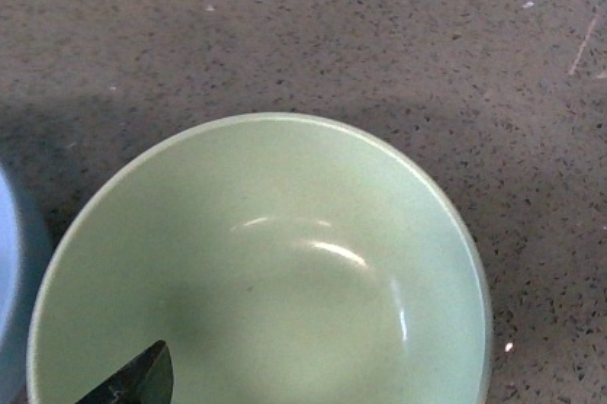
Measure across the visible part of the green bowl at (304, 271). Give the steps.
Real size ≈ 12.4 cm
Edges: (29, 341), (490, 341)
Apparent size = 490 − 29 = 461 px
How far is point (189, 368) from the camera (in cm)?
20.9
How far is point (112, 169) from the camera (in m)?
0.238
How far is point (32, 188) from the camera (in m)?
0.240
